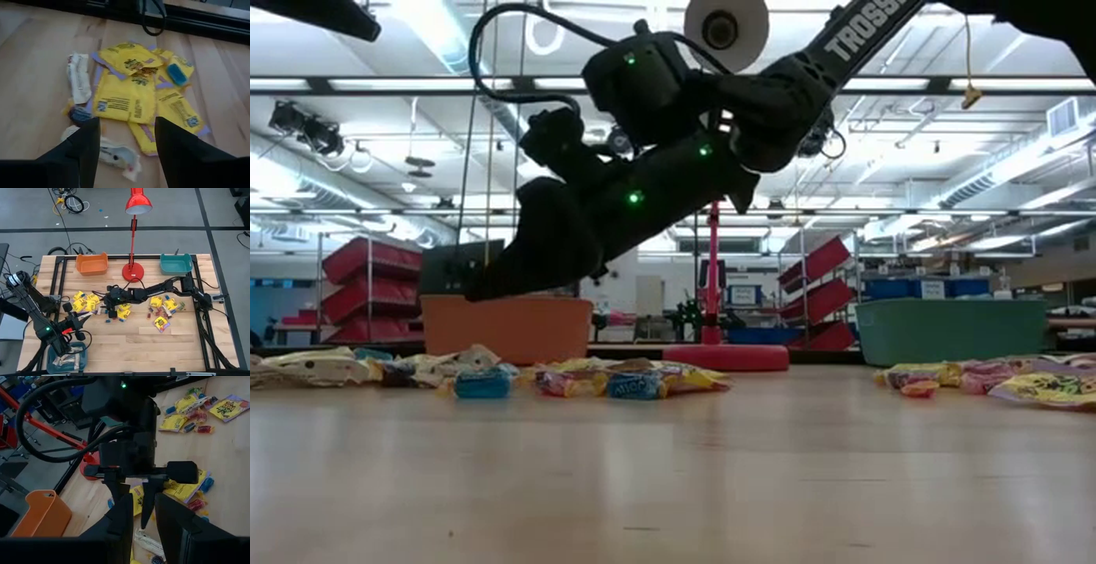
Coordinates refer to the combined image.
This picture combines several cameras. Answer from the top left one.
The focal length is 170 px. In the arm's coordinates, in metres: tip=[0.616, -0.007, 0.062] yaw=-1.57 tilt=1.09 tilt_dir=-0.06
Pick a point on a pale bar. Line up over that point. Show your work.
Pale bar: at (78, 78)
Going straight down, the gripper lands at: (113, 154)
Offset right in the picture ≈ -0.040 m
Offset up in the picture ≈ 0.084 m
Picture right, in the arm's axes = (cos(yaw), sin(yaw)) = (cos(-1.57), sin(-1.57)) = (0.001, -1.000)
Picture up, in the arm's axes = (-sin(yaw), cos(yaw)) = (1.000, 0.001)
Move = offset right × picture right + offset up × picture up = -0.040 × (0.001, -1.000) + 0.084 × (1.000, 0.001) = (0.084, 0.040) m
Goal = tip + move = (0.616, -0.007) + (0.084, 0.040) = (0.700, 0.033) m
Distance to move = √(0.084² + 0.040²) = 0.093 m
Lined up before the move (within 0.02 m)? 0.093 ≥ 0.02, so no
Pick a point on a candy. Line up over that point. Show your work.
Candy: at (127, 96)
Going straight down, the gripper lands at: (113, 154)
Offset right in the picture ≈ 0.017 m
Offset up in the picture ≈ 0.066 m
Picture right, in the arm's axes = (cos(yaw), sin(yaw)) = (cos(-1.57), sin(-1.57)) = (0.001, -1.000)
Picture up, in the arm's axes = (-sin(yaw), cos(yaw)) = (1.000, 0.001)
Move = offset right × picture right + offset up × picture up = 0.017 × (0.001, -1.000) + 0.066 × (1.000, 0.001) = (0.066, -0.017) m
Goal = tip + move = (0.616, -0.007) + (0.066, -0.017) = (0.682, -0.024) m
Distance to move = √(0.066² + (-0.017)²) = 0.068 m
Lined up before the move (within 0.02 m)? 0.068 ≥ 0.02, so no
